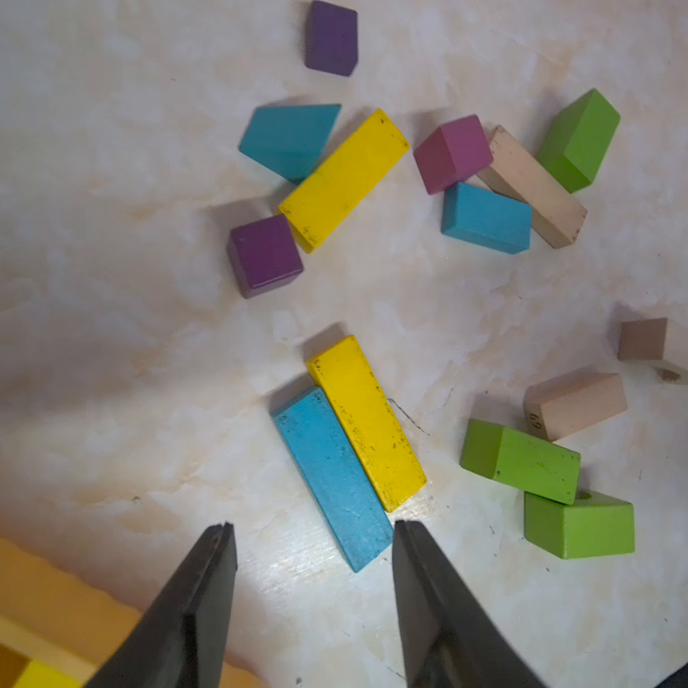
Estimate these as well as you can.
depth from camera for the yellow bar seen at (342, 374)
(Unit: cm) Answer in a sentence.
The camera sees the yellow bar seen at (342, 374) at a depth of 21.1 centimeters.
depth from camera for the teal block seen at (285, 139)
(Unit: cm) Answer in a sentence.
The camera sees the teal block seen at (285, 139) at a depth of 20.6 centimeters.
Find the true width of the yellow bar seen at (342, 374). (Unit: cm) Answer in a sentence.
The physical width of the yellow bar seen at (342, 374) comes out to 2.9 centimeters.
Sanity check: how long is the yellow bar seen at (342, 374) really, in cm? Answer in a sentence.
From one end to the other, the yellow bar seen at (342, 374) is roughly 9.0 centimeters.
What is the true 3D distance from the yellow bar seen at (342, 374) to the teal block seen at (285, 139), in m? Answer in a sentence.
Between the yellow bar seen at (342, 374) and the teal block seen at (285, 139), the distance is 0.122 meters.
